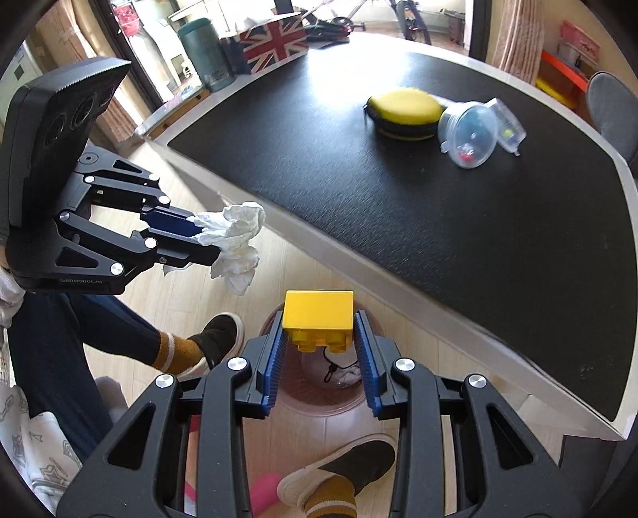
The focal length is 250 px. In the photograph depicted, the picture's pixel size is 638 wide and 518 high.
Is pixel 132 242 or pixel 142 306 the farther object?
pixel 142 306

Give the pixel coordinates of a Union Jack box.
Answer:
(274, 42)

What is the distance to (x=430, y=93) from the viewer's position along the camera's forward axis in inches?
9.48

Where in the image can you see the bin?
(319, 395)

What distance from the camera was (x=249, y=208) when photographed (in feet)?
0.456

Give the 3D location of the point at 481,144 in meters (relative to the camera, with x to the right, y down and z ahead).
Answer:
(0.142, -0.099, 0.163)

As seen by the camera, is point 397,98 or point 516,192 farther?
point 397,98

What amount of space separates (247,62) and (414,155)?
37.2 centimetres

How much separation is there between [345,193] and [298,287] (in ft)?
1.590

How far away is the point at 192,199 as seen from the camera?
34.70 inches

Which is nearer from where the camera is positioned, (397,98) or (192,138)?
(397,98)

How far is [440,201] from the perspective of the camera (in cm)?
16.7

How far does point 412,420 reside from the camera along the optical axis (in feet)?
0.173

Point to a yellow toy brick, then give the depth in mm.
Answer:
(318, 317), 107 mm

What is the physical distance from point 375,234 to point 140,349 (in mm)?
451

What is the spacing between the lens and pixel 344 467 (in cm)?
36.2

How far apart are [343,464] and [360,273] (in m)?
0.459

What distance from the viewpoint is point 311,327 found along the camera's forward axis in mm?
104

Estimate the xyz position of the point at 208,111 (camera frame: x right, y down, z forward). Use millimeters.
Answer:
(-174, -231, 308)

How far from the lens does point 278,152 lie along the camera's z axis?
22.1 cm
